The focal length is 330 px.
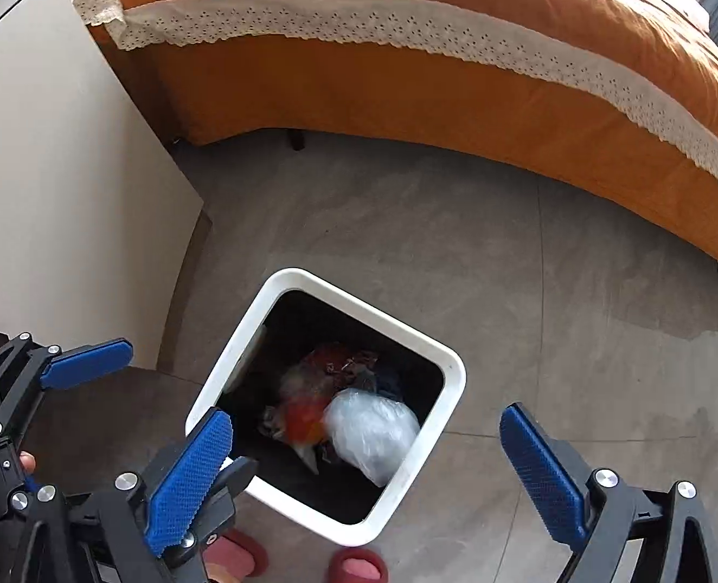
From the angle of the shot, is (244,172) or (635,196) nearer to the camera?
(635,196)

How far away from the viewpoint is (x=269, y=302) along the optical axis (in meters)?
0.308

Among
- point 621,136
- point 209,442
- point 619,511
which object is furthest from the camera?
point 621,136

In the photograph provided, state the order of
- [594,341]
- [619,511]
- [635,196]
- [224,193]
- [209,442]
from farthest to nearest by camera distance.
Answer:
[224,193]
[594,341]
[635,196]
[209,442]
[619,511]

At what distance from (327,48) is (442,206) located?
0.400 metres

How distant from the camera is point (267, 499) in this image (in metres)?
0.250

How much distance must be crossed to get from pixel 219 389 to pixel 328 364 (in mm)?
212

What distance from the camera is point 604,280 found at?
2.033 feet

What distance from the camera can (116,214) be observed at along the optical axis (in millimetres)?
355

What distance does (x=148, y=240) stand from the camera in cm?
44.1

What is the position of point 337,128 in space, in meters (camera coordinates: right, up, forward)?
(-0.041, 0.308, 0.577)

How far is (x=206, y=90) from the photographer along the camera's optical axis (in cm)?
45.8

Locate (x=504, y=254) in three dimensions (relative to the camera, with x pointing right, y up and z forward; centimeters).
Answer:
(29.7, 8.0, 63.8)

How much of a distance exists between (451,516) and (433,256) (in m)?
0.495

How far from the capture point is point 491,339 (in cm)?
58.6

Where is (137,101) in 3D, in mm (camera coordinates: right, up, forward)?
(-420, 374, 456)

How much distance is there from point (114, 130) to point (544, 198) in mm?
834

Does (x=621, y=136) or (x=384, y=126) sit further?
(x=384, y=126)

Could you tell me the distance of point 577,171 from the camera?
1.664 feet

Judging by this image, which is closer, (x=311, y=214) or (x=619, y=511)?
(x=619, y=511)

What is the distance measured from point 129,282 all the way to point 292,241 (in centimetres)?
32.8

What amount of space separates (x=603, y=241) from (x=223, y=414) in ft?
2.829

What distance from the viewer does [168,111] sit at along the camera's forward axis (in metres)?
0.498
